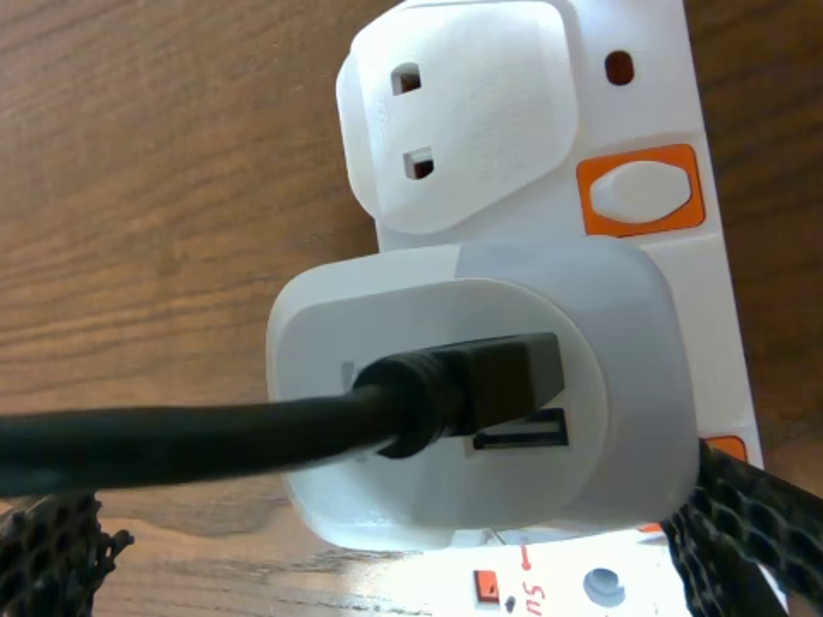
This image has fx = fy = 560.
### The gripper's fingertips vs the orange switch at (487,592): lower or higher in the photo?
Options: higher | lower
higher

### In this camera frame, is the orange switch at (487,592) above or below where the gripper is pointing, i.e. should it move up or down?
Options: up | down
down

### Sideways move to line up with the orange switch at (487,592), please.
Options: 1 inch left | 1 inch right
1 inch right

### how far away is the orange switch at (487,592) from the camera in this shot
5 inches

